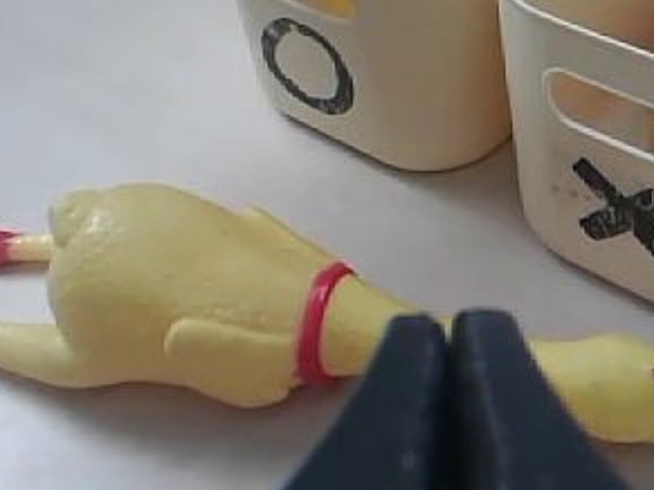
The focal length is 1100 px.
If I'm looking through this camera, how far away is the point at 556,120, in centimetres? Around 43.1 centimetres.
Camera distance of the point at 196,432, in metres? About 0.465 metres.
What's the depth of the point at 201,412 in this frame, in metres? Roughly 0.472 metres.
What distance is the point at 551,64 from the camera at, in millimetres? Estimated at 410 millimetres.
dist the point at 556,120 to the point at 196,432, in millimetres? Approximately 190 millimetres.
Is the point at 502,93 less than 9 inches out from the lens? nope
